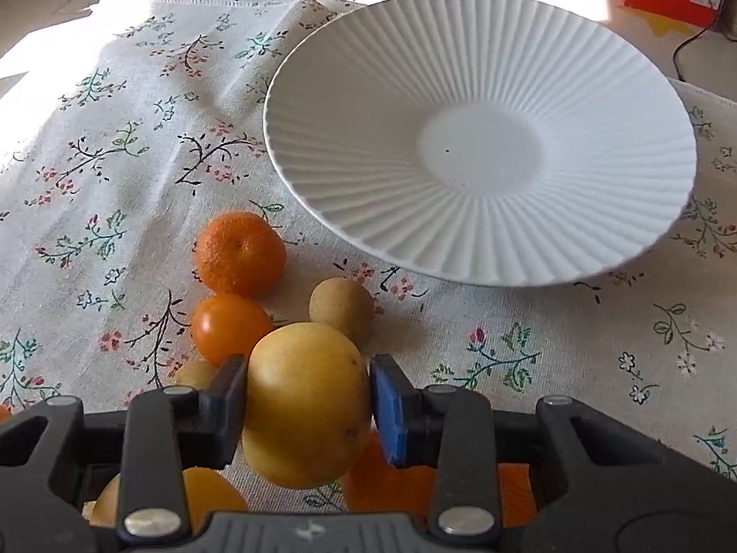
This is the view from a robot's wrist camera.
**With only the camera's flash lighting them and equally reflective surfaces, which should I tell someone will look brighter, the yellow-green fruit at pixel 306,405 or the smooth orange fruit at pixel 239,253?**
The yellow-green fruit

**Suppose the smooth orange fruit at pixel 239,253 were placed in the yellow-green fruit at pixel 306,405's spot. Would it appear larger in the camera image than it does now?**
Yes

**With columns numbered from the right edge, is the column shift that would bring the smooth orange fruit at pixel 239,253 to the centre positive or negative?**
Negative

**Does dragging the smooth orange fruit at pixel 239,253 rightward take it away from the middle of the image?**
No

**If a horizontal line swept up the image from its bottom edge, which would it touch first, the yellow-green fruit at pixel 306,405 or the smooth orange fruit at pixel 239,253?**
The yellow-green fruit

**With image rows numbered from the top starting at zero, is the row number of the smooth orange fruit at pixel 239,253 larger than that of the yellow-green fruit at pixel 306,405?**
No

